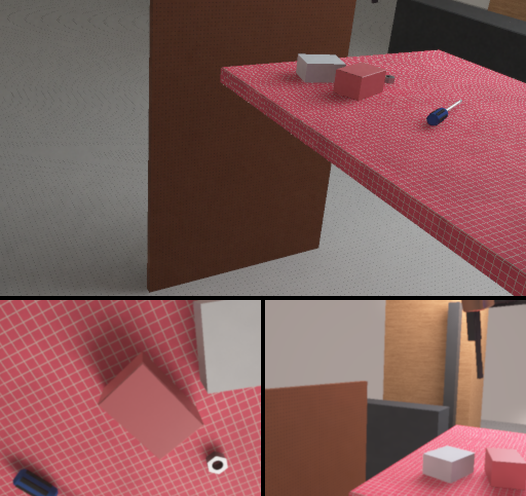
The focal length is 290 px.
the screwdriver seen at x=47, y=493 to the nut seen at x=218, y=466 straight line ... 17.9 centimeters
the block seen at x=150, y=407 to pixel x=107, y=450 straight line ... 8.9 centimeters
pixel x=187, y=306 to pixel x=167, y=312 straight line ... 1.7 centimeters
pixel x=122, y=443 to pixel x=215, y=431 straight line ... 9.6 centimeters
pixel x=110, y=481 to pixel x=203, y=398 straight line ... 13.6 centimeters
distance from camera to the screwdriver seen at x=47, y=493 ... 29.8 centimeters
